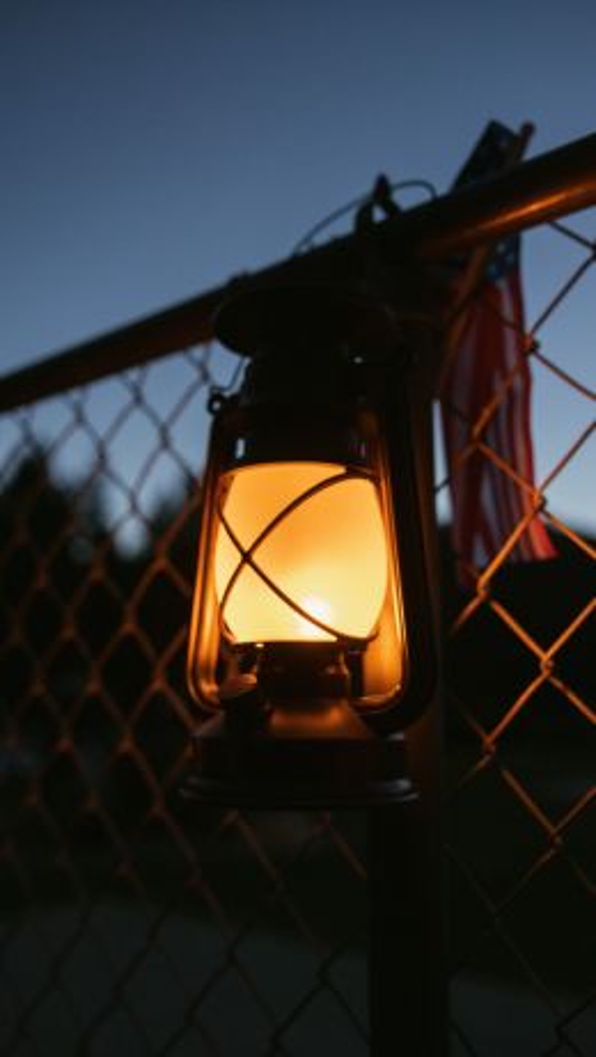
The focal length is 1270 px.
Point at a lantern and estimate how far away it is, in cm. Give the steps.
Position in the image: (308, 560)
Endpoints: (303, 803), (317, 290)
Size in pixels = sqrt((317 - 303)^2 + (803 - 290)^2) = 513 px
Actual size ≈ 24.5 cm
Depth = focal length * actual size / size in pixels = 1270 * 24.5 / 513 = 60.7 cm
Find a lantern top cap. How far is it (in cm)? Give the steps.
Position in the image: (306, 322)
Endpoints: (216, 319), (395, 324)
Size in pixels = sqrt((395 - 216)^2 + (324 - 319)^2) = 179 px
Actual size ≈ 8.8 cm
Depth = focal length * actual size / size in pixels = 1270 * 8.8 / 179 = 62.4 cm
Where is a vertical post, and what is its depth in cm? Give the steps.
Position in the image: (416, 838)
Endpoints: (409, 1051), (429, 363)
Size in pixels = sqrt((429 - 409)^2 + (1051 - 363)^2) = 688 px
Actual size ≈ 35.8 cm
Depth = focal length * actual size / size in pixels = 1270 * 35.8 / 688 = 66.1 cm
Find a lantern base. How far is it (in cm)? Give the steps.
Position in the image: (299, 760)
Endpoints: (198, 760), (404, 760)
Size in pixels = 404 - 198 = 206 px
Actual size ≈ 9.4 cm
Depth = focal length * actual size / size in pixels = 1270 * 9.4 / 206 = 58.0 cm
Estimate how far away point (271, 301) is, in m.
0.620
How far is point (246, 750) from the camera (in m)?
0.583
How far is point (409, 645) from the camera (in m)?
0.581
